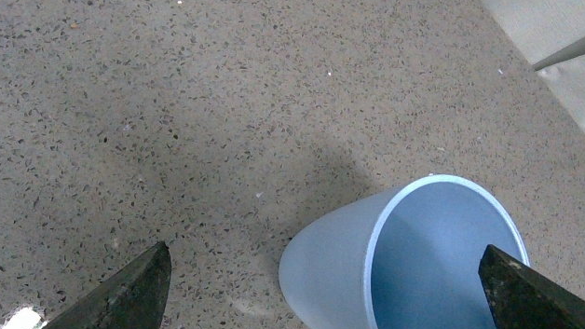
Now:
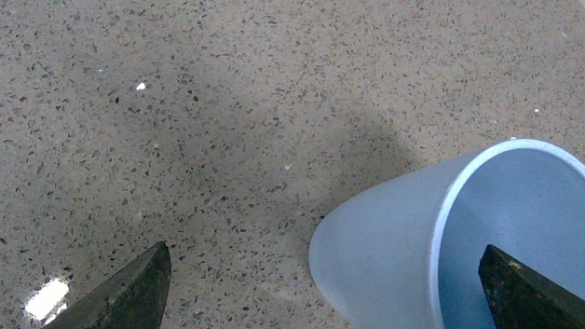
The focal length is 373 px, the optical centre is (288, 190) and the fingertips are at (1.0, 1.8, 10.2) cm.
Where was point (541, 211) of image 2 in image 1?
[468, 231]
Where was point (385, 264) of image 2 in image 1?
[336, 281]
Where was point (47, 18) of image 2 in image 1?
[43, 69]
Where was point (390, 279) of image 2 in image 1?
[340, 293]
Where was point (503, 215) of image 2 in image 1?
[439, 233]
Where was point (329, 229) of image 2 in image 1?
[295, 249]
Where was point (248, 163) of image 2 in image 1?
[223, 192]
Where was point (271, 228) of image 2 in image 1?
[245, 250]
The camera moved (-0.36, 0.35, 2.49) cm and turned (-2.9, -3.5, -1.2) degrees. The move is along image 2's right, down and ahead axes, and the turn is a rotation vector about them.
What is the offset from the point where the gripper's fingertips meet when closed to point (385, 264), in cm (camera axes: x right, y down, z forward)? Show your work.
In image 1: (336, 281)
Lens distortion: small
Corrected for the turn = (336, 281) rotated by (2.9, 3.5, 1.2) degrees = (357, 263)
Parallax in x = 357 - 385 = -28 px
Pixels from centre = 357 - 288 = 69 px
Depth = (focal length × move right - pixels from centre × move ahead) / parallax = (373 × (-0.36) - 69 × 2.49) / (-28) = (-134.28 - 171.81) / (-28) = -306.09 / (-28) = 10.9 cm
Right of the camera = (x - centre x) × depth / focal length = (385 - 288) × 10.9 / 373 = 2.8 cm
Down from the camera = (y - centre y) × depth / focal length = (264 - 190) × 10.9 / 373 = 2.2 cm
Offset = (right, down, depth) - fingertips = (2.8, 2.2, 10.9) - (1.0, 1.8, 10.2) = (1.8, 0.4, 0.7) cm
Is that point where the fingertips would close? yes
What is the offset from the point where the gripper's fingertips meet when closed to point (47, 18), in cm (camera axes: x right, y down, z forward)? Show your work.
In image 1: (43, 69)
Lens distortion: small
Corrected for the turn = (43, 69) rotated by (2.9, 3.5, 1.2) degrees = (73, 48)
Parallax in y = 48 - 18 = 30 px
Pixels from centre = 48 - 190 = -142 px
Depth = (focal length × move down - pixels from centre × move ahead) / parallax = (373 × 0.35 - (-142) × 2.49) / 30 = (130.55 - (-353.58)) / 30 = 484.13 / 30 = 16.1 cm
Right of the camera ≈ -10.5 cm
Down from the camera ≈ -7.6 cm
Offset = (right, down, depth) - fingertips = (-10.5, -7.6, 16.1) - (1.0, 1.8, 10.2) = (-11.5, -9.4, 5.9) cm
Is that point where the fingertips would close? no
